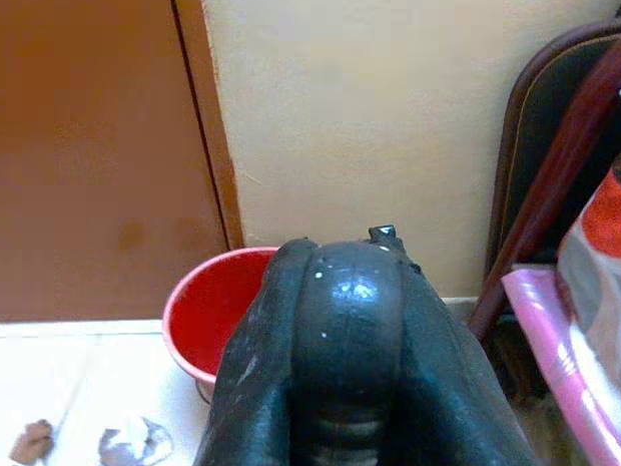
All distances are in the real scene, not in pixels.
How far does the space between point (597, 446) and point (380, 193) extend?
44.9cm

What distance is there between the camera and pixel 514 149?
22.87 inches

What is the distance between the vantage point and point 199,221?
2.542 feet

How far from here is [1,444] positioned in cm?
78.9

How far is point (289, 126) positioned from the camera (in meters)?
0.636

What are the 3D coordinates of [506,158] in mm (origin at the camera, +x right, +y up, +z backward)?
(290, 110, -596)

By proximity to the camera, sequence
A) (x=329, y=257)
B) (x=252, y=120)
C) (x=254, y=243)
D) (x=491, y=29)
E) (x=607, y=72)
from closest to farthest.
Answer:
(x=329, y=257) → (x=607, y=72) → (x=491, y=29) → (x=252, y=120) → (x=254, y=243)

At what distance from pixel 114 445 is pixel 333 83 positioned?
76.0 cm

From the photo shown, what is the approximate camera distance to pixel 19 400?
84.7cm

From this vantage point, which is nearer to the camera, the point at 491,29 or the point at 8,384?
the point at 491,29

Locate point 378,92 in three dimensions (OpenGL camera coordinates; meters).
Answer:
(0.099, 0.206, -0.592)

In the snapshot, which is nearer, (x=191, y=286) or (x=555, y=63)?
(x=555, y=63)

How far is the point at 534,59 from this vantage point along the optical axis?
1.706ft

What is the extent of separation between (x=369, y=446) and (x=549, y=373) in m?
0.567

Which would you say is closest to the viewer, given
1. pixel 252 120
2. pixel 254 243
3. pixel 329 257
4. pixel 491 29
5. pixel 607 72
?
pixel 329 257

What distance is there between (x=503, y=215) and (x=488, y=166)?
0.087 metres

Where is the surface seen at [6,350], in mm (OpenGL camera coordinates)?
(-696, -268, -929)

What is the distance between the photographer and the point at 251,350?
0.064 m

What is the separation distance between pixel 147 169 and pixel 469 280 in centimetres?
66.5

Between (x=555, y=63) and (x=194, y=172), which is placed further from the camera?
(x=194, y=172)

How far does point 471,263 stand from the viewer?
32.13 inches

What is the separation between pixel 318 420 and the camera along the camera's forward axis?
0.199 feet

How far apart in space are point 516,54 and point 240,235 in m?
0.545
